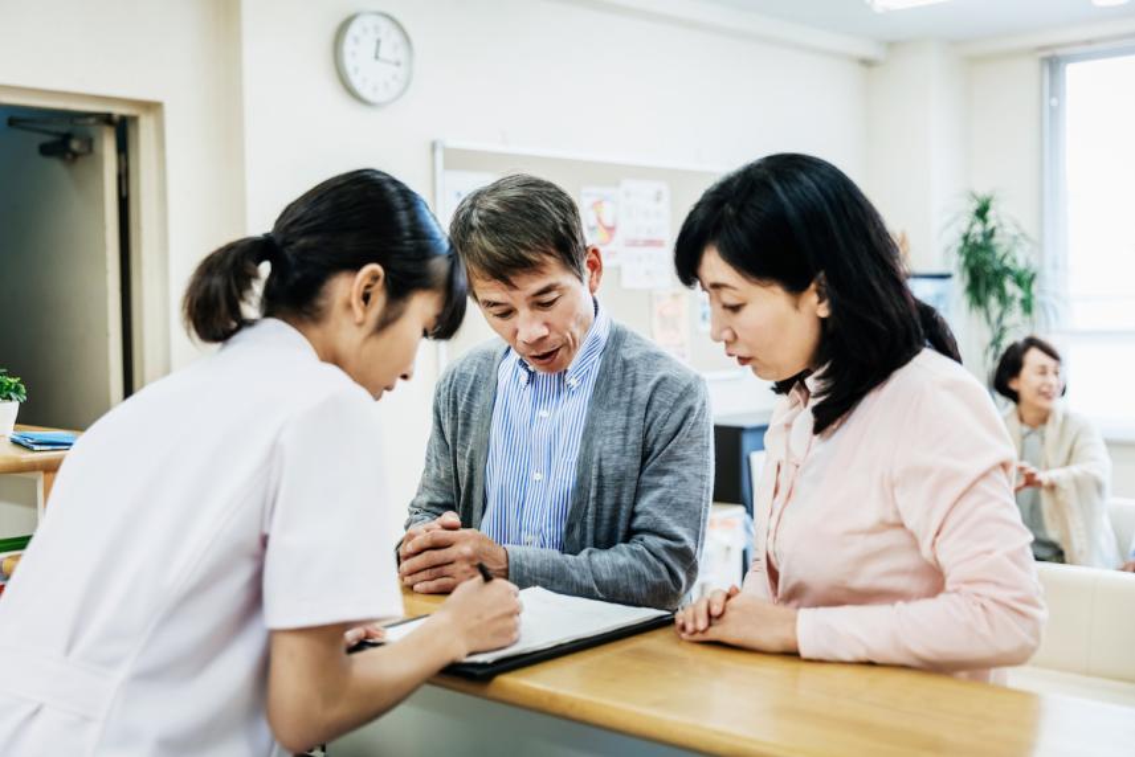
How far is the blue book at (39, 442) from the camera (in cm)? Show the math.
Endpoints: (9, 439), (76, 439)
True size ≈ 15.5 cm
Size in pixels = 76 − 9 = 67 px
Focal length ≈ 1190 px
Depth = focal length × true size / size in pixels = 1190 × 15.5 / 67 = 275.3 cm
